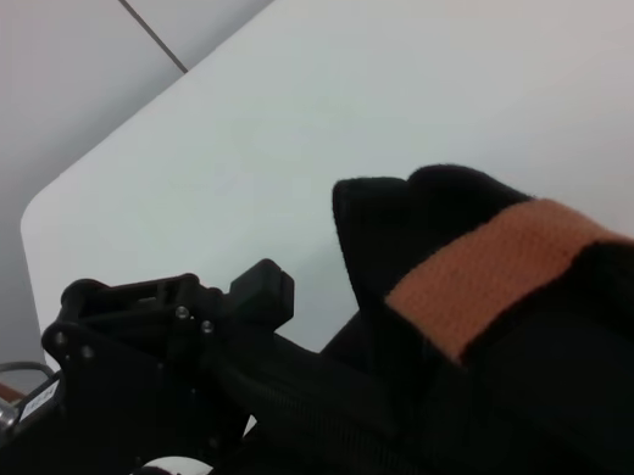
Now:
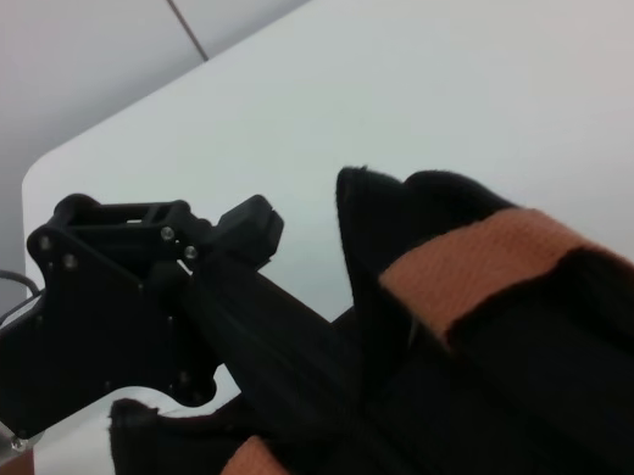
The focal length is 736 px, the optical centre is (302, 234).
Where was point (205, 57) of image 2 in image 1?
[184, 69]
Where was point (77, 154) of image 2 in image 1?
[68, 188]
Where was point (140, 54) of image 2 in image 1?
[116, 76]
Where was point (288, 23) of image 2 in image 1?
[261, 22]
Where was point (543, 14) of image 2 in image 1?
out of view
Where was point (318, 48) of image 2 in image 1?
[296, 44]
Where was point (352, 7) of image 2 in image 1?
out of view
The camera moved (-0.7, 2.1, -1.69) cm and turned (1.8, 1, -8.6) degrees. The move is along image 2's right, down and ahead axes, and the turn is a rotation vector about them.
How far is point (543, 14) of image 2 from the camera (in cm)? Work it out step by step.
Match in image 1: out of view, so can't triangulate
Estimated depth: about 50.2 cm
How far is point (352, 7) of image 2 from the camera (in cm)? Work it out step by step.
Match in image 1: out of view, so can't triangulate
Estimated depth: about 59.8 cm
